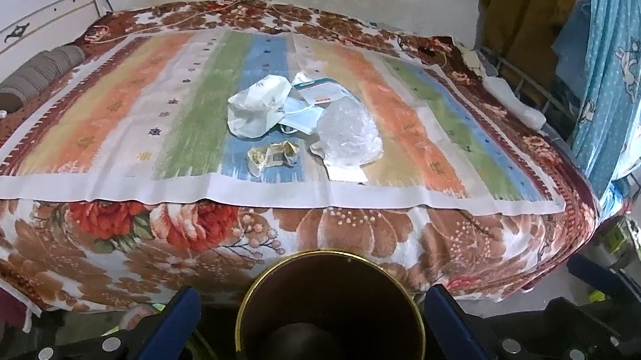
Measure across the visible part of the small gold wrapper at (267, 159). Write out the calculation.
Actual span ~ 7.2 cm
Edge pixels: (247, 164), (297, 153)
Span in the image = sqrt((297 - 247)**2 + (164 - 153)**2) = 51 px
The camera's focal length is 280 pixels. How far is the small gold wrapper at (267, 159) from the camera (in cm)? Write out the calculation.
Distance = focal length * actual span / span in the image = 280 * 7.2 / 51 = 39.5 cm
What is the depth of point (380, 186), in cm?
40.6
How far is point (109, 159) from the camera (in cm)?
33.3
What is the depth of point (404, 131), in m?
0.572
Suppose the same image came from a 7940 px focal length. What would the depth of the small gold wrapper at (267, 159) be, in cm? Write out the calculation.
Distance = focal length * actual span / span in the image = 7940 * 7.2 / 51 = 1120.9 cm
